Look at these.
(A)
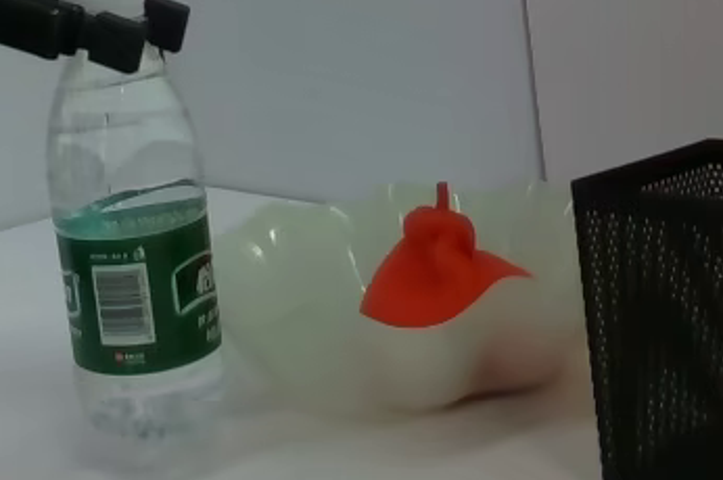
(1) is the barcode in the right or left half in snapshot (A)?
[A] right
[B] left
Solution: [B]
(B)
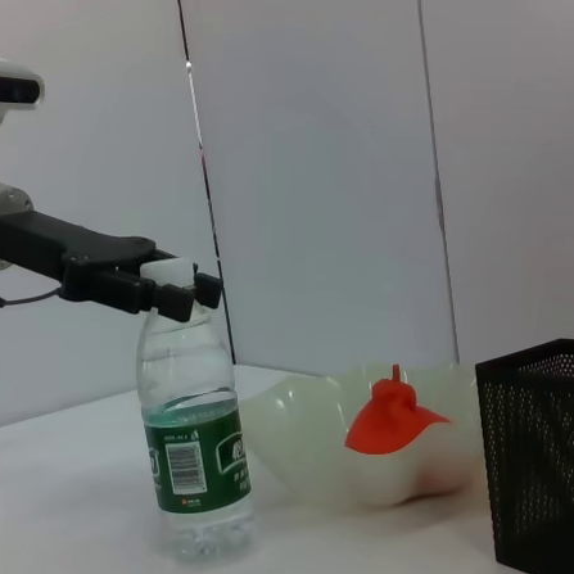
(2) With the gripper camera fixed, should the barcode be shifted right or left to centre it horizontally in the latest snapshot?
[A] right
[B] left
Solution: [A]
